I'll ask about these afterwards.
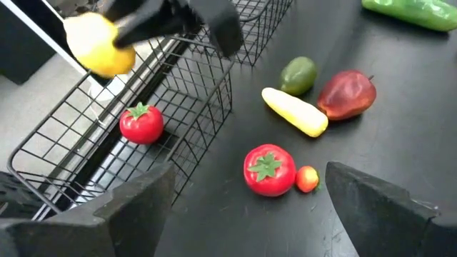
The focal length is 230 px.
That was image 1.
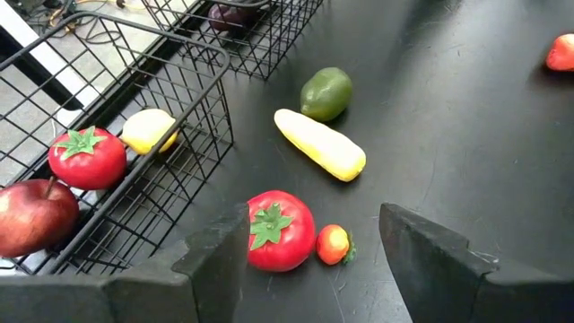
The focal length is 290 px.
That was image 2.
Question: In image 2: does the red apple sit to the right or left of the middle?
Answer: Left.

